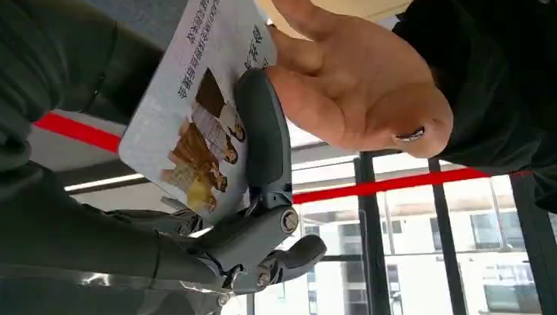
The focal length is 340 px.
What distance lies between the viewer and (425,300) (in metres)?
3.038

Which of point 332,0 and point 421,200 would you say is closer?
point 332,0

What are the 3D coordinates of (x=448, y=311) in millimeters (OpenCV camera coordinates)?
(1477, 1340, 2941)

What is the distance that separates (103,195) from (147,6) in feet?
7.452

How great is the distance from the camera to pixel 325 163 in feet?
11.585

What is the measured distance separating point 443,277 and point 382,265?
1.721 feet

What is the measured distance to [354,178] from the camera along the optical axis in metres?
3.711

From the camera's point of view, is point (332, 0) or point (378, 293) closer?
point (332, 0)

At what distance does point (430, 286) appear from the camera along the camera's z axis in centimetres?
305.5

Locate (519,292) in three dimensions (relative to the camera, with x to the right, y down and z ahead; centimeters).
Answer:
(195.8, 109.7, 277.5)

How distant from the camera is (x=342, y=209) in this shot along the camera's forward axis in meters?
3.683

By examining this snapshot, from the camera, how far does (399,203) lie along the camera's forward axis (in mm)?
3401

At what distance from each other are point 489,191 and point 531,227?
431mm

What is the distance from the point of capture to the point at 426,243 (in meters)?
3.178

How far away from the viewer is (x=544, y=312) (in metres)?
2.619

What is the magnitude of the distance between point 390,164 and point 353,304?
4.886 ft

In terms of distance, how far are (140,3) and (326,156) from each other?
7.573 ft

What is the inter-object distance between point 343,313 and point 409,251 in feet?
2.999

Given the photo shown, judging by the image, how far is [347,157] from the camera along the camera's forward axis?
3380mm

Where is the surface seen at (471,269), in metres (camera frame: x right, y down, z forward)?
(1.684, 0.983, 2.974)

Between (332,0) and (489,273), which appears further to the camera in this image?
(489,273)
